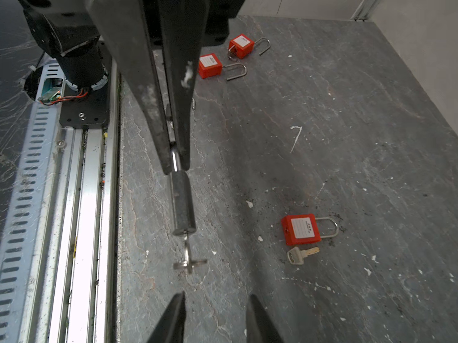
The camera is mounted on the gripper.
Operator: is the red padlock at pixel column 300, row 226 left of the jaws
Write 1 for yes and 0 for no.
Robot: 0
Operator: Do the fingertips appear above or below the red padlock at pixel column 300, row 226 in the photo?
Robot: Below.
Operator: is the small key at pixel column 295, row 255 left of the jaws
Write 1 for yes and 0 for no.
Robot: 0
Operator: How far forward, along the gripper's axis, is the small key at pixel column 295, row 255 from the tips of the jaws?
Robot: 16.6 cm.
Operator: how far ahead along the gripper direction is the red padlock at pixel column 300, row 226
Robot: 18.2 cm.
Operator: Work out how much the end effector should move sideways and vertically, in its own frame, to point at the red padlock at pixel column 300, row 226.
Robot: 12.6 cm to the right, 10.1 cm down.
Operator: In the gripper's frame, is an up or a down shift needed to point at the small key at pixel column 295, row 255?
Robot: Down.
